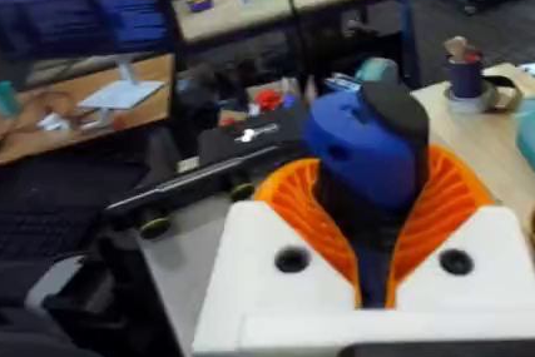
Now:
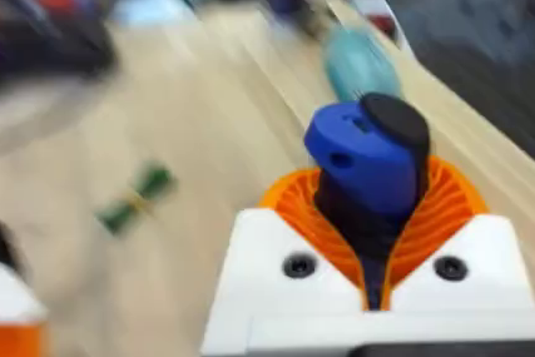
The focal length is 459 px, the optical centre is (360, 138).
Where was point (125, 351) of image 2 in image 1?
out of view
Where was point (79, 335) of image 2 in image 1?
out of view
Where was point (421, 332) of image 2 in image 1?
on the gripper
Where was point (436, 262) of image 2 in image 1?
on the gripper
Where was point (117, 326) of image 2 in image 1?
out of view
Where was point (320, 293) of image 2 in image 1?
on the gripper
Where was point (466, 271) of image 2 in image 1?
on the gripper
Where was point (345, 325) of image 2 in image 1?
on the gripper
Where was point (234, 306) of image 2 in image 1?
on the gripper
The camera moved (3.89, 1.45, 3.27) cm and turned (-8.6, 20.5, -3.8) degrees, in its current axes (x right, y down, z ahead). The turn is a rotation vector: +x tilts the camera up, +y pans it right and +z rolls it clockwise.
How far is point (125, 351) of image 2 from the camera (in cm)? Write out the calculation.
Match in image 1: out of view, so can't triangulate
Estimated depth ≈ 38.6 cm
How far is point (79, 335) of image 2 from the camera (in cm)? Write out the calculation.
Match in image 1: out of view, so can't triangulate
Estimated depth ≈ 39.0 cm
